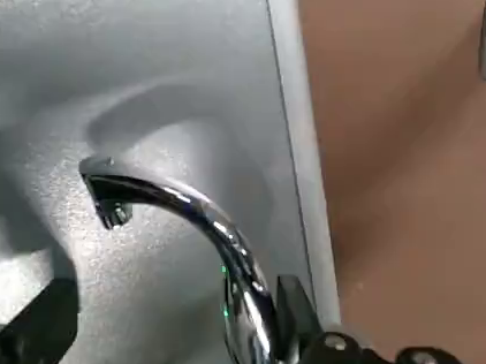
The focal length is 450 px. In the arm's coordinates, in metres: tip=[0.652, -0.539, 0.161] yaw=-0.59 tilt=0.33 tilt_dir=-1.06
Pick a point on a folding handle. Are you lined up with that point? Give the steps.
Folding handle: pixel (209, 225)
Going straight down, the gripper lands at: (172, 283)
Offset right in the picture ≈ 0.008 m
Offset up in the picture ≈ 0.031 m
Picture right, in the arm's axes = (cos(yaw), sin(yaw)) = (cos(-0.59), sin(-0.59)) = (0.831, -0.556)
Picture up, in the arm's axes = (-sin(yaw), cos(yaw)) = (0.556, 0.831)
Move = offset right × picture right + offset up × picture up = 0.008 × (0.831, -0.556) + 0.031 × (0.556, 0.831) = (0.024, 0.021) m
Target = tip + move = (0.652, -0.539) + (0.024, 0.021) = (0.676, -0.518) m
Length of the move = √(0.024² + 0.021²) = 0.032 m
Lined up (within 0.02 m)? 0.032 ≥ 0.02, so no
